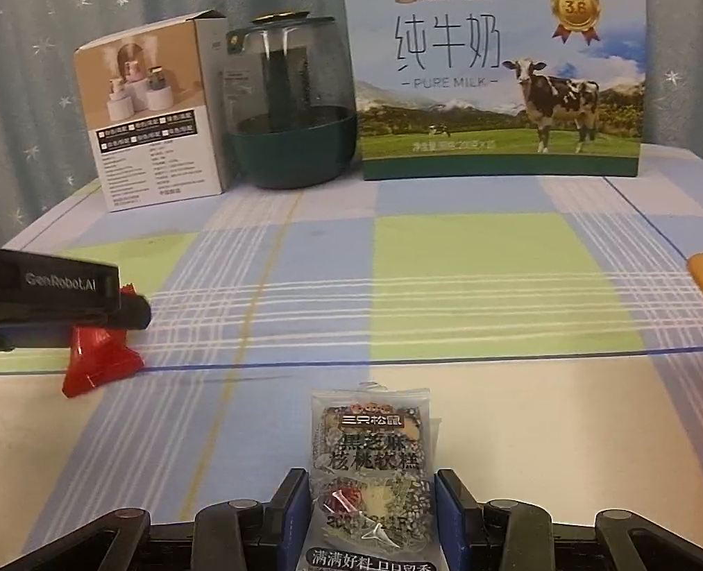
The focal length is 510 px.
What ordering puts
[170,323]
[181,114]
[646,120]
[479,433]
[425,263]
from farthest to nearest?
[646,120]
[181,114]
[425,263]
[170,323]
[479,433]

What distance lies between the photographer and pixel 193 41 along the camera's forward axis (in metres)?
0.43

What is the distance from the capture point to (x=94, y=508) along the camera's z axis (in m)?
0.19

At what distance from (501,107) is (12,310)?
417 millimetres

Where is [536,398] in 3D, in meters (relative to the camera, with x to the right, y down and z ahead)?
(0.084, 0.050, 0.223)

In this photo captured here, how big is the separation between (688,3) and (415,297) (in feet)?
1.96

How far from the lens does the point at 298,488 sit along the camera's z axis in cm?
11.6

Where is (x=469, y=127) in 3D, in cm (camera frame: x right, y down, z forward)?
(10.5, -14.7, 45.2)

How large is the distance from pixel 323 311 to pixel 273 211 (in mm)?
171

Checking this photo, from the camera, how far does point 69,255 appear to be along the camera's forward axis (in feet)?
1.42

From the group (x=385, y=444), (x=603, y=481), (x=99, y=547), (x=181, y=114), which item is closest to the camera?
(x=99, y=547)

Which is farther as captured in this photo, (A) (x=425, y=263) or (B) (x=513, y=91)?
(B) (x=513, y=91)

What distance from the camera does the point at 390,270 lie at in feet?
1.09

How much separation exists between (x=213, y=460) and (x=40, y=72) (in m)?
0.76

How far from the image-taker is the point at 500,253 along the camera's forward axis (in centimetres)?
33.9

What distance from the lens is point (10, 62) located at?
65.4 cm

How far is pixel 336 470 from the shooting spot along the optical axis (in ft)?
0.44

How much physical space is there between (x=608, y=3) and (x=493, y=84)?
0.14 metres

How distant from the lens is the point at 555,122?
0.44 m

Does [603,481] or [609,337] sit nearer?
[603,481]

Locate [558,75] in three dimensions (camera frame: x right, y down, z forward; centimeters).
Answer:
(18.2, -19.6, 41.8)

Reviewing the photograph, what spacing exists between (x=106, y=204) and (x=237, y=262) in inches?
9.56

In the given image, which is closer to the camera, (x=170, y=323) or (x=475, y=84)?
(x=170, y=323)
